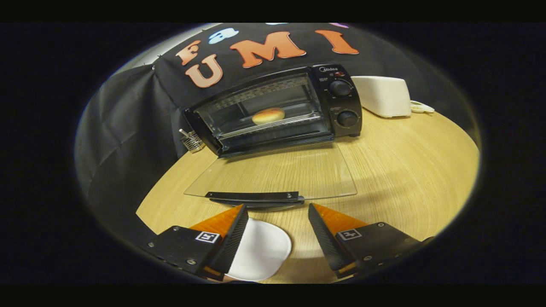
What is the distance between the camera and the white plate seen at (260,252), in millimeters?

135mm.

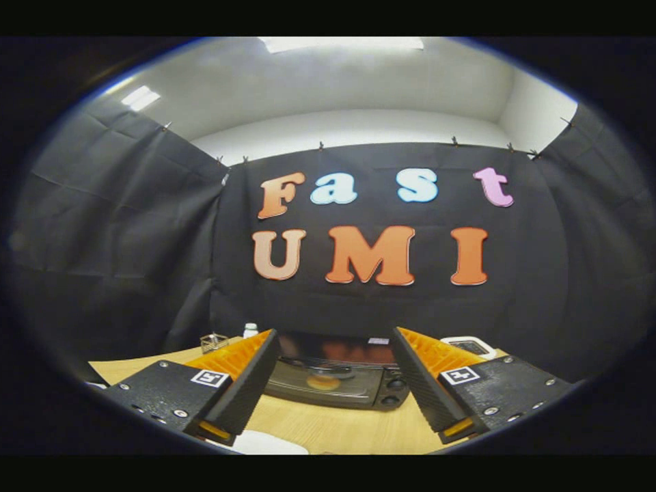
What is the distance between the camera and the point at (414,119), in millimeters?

1729mm.

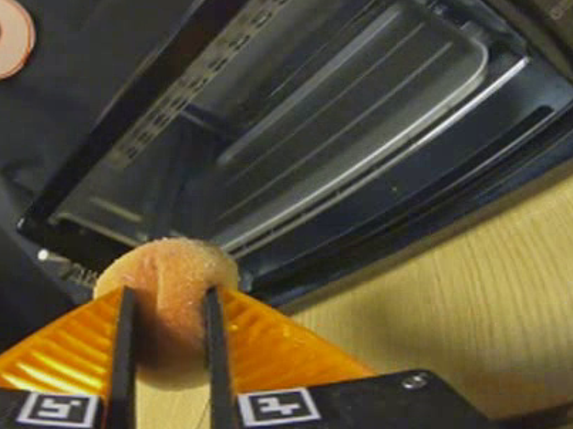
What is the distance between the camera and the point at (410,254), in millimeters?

273mm.

